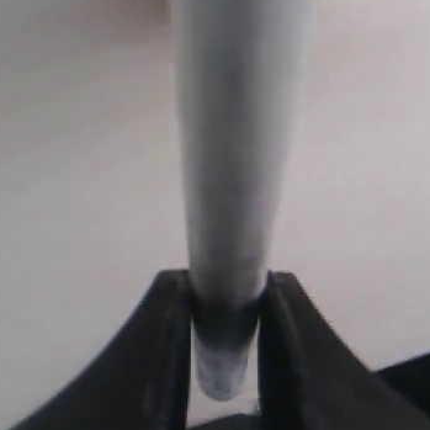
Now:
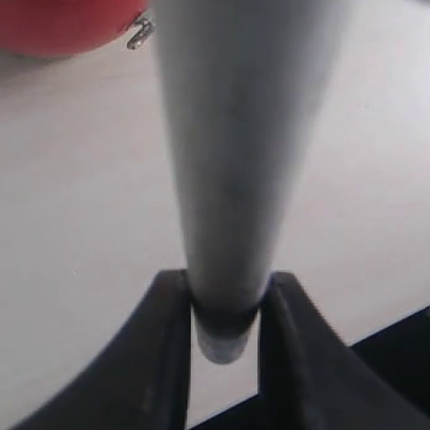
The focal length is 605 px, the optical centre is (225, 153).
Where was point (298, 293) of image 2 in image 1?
on the gripper
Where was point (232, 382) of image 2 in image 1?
[390, 347]
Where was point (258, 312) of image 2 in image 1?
on the gripper
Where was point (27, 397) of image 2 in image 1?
hidden
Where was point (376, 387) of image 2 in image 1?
on the gripper
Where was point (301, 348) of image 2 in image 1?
on the gripper
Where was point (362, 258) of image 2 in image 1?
out of view
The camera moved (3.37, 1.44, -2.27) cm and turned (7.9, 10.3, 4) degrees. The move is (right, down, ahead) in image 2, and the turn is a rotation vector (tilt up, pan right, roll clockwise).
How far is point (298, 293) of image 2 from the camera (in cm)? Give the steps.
In image 1: it moves with the camera, so can't triangulate
Estimated depth ≈ 10.6 cm
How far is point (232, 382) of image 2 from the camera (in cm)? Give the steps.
In image 1: (390, 347)
Lens distortion: small
With the camera's turn undone = (390, 347) rotated by (-7.9, -10.3, -4) degrees = (299, 427)
Shift in x = 299 − 232 = 67 px
Pixels from centre = 299 − 225 = 74 px
Depth = (focal length × move right − pixels from centre × move ahead) / shift = (605 × 3.37 − 74 × (-2.27)) / 67 = (2038.85 − (-167.98)) / 67 = 2206.83 / 67 = 32.9 cm
